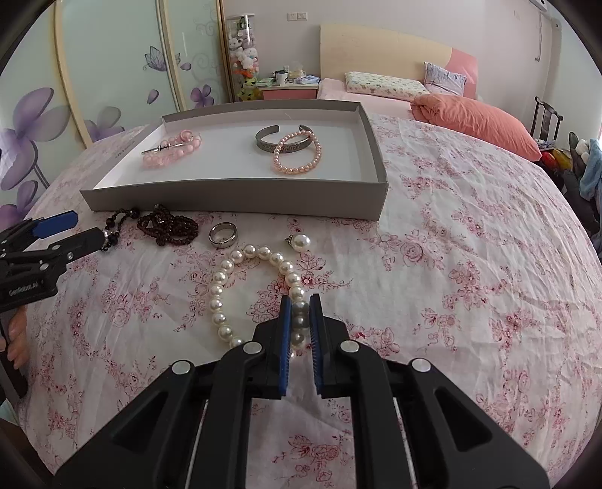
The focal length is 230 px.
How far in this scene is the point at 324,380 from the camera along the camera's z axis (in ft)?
0.203

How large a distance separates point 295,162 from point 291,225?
0.284 ft

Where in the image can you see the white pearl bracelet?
(222,297)

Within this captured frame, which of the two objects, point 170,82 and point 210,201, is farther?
point 170,82

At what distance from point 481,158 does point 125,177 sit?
51.3 centimetres

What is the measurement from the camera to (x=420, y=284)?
0.134 meters

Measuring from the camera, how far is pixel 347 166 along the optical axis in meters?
0.217

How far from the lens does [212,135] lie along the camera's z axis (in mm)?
283

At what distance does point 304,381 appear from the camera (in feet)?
0.336

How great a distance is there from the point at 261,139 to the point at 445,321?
26.6 cm

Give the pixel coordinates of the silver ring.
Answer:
(222, 236)

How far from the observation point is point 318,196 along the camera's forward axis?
15.6 centimetres

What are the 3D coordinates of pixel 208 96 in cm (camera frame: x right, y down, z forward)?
(-76.6, -123.5, 153.9)

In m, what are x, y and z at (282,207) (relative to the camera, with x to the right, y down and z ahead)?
(-0.013, -0.027, 0.168)

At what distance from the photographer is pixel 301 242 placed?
0.152 metres

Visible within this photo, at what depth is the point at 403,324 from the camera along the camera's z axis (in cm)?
11.9

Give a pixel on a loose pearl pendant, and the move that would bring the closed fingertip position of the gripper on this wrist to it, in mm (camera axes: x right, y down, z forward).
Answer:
(301, 241), offset (-1, -38, 23)

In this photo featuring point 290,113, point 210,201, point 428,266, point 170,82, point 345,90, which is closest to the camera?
point 428,266

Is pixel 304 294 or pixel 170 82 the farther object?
pixel 170 82

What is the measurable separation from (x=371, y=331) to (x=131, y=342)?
150mm
